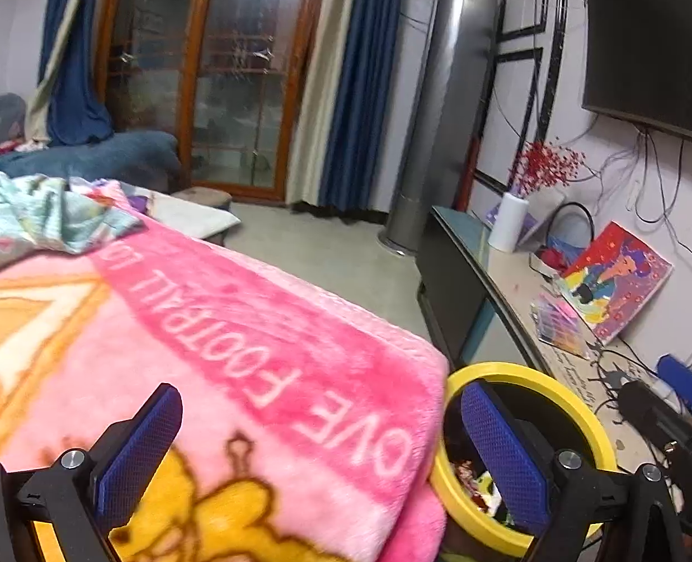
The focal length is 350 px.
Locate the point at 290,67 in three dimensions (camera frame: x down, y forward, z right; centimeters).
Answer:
(-146.6, 201.6, -35.1)

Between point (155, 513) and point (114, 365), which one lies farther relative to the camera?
point (114, 365)

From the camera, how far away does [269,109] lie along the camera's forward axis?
2.20m

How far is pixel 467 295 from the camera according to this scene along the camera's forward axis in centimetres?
100.6

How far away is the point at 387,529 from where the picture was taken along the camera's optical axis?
186 millimetres

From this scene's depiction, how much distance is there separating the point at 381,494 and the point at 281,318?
21.0 centimetres

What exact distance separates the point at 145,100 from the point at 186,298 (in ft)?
8.40

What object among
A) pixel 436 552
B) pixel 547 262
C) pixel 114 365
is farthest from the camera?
pixel 547 262

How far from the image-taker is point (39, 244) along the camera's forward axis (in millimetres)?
344

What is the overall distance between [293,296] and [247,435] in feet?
0.65

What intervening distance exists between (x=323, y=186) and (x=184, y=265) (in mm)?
1789

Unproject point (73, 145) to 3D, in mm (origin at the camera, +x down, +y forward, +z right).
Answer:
(-890, 1537, -1688)

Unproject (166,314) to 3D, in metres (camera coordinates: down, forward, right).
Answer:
(0.034, 0.320, -0.184)

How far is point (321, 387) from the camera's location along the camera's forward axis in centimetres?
28.2

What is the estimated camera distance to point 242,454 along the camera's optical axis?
20.9cm

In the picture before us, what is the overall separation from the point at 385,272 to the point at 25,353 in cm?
165.8

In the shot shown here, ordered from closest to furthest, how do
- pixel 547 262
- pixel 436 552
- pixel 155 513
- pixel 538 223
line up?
pixel 155 513 → pixel 436 552 → pixel 547 262 → pixel 538 223

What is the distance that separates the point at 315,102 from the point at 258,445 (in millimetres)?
2039

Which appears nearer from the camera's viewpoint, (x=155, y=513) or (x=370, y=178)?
(x=155, y=513)

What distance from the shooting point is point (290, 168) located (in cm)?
227.8

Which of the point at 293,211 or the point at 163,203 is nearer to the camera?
the point at 163,203

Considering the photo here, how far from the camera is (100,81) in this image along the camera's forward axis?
71.18 inches

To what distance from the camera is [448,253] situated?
47.11 inches
